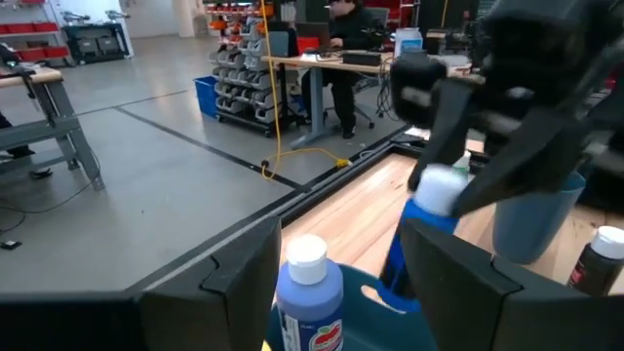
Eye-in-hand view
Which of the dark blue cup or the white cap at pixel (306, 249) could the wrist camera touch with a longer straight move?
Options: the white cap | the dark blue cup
the dark blue cup
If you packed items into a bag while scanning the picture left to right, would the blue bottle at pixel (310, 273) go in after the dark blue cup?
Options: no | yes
no
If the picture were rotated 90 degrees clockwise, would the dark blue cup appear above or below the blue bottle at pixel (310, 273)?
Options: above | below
below
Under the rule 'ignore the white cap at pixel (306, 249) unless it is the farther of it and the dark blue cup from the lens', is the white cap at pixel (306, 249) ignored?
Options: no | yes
yes
